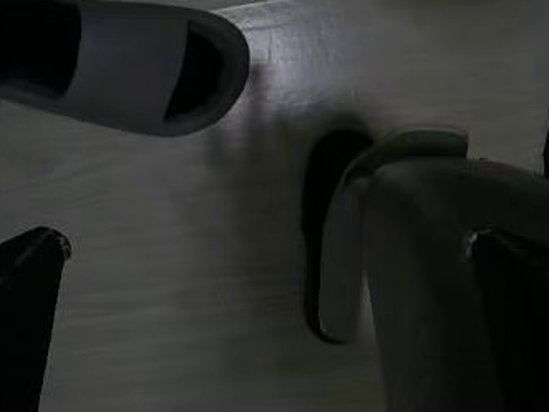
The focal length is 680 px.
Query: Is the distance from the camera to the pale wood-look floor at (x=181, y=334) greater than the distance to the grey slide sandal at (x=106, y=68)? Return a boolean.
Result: true
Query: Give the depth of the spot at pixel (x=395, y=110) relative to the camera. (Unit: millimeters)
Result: It's about 581mm away.
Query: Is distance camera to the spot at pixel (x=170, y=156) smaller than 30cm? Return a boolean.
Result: false
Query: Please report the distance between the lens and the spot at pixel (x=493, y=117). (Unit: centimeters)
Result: Estimated at 58.5cm.
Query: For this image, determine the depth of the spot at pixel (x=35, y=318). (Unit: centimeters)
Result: About 9.6cm.
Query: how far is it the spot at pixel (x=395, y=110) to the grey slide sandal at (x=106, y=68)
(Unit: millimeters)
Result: Straight line: 243mm.
